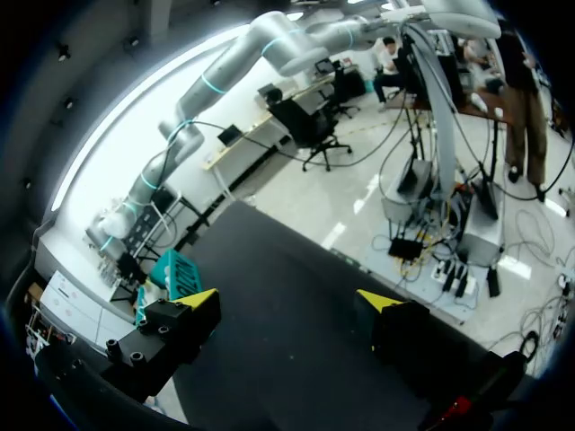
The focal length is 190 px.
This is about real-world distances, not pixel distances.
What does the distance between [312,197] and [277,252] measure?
1477 millimetres

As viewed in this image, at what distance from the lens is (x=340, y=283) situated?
1.289 feet

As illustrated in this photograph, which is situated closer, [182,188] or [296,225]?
[296,225]

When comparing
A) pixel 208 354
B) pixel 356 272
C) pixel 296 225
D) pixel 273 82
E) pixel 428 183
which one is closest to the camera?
pixel 356 272

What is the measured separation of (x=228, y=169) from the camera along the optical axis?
3.17 m

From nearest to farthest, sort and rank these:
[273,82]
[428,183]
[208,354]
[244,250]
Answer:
[208,354] < [244,250] < [428,183] < [273,82]

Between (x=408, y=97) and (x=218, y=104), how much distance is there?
2.83 meters

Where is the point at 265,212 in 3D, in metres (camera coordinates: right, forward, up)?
(-0.272, 2.275, 0.097)

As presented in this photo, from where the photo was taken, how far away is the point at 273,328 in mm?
400

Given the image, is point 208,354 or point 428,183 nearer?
point 208,354

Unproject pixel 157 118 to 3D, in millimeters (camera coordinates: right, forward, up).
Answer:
(-2048, 2135, 1609)

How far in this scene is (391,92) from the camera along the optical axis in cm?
260.2

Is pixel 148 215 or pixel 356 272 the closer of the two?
pixel 356 272

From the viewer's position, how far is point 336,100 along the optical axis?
9.163 feet

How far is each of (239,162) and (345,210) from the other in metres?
2.35

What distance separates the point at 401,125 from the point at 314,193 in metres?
1.59

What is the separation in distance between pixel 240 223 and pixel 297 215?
1.13 m

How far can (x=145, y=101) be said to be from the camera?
6.259 feet

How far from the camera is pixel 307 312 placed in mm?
386

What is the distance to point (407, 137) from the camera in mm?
1767

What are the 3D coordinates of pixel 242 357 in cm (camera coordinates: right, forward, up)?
(-11.6, 37.7, -34.6)

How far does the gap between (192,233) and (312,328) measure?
2.98 m

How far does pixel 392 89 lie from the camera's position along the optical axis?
8.720 ft
